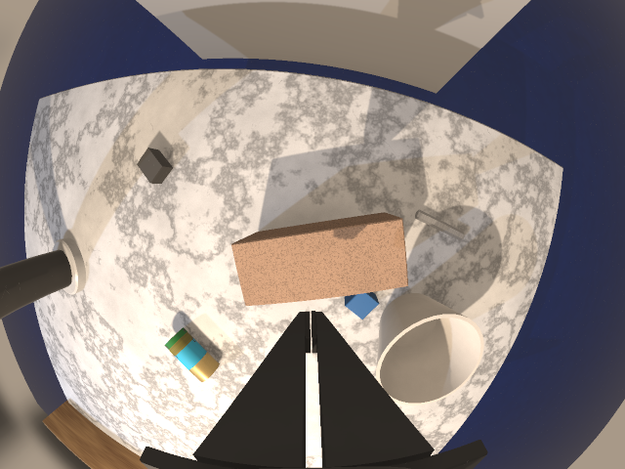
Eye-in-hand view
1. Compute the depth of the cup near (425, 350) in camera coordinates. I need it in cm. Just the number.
21.9
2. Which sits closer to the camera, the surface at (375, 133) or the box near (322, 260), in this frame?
box near (322, 260)
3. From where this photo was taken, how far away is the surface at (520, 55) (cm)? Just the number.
64.2
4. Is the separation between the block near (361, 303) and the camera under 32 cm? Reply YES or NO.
YES
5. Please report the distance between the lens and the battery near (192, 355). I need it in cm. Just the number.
23.5
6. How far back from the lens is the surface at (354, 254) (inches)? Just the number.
6.4
